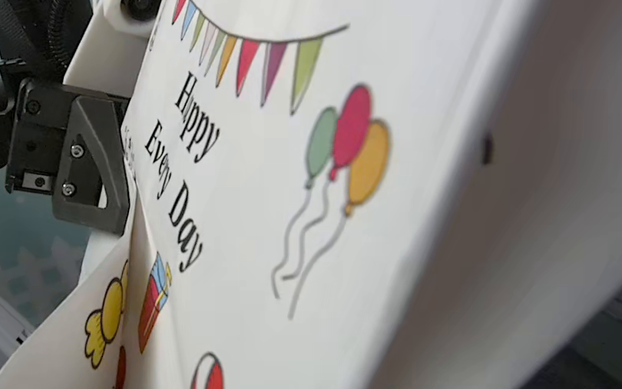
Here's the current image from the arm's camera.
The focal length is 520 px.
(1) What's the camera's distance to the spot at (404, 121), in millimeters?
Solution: 68
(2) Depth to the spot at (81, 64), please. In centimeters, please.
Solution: 26.0
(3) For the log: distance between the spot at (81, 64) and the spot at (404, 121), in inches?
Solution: 9.5
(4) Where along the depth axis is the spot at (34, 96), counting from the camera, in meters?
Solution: 0.263
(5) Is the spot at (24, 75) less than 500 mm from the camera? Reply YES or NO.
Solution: YES
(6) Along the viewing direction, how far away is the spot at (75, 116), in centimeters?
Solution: 25.5
